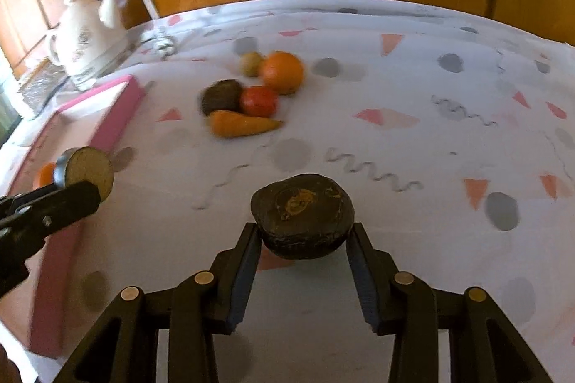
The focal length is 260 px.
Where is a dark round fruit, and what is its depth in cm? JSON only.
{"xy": [304, 214], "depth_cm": 11.0}
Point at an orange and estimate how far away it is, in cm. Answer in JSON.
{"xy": [282, 72], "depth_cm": 20.8}
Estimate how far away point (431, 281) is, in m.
0.11
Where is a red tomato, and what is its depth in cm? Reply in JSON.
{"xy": [258, 100], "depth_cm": 19.7}
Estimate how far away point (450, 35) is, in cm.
27.7
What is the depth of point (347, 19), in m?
0.32
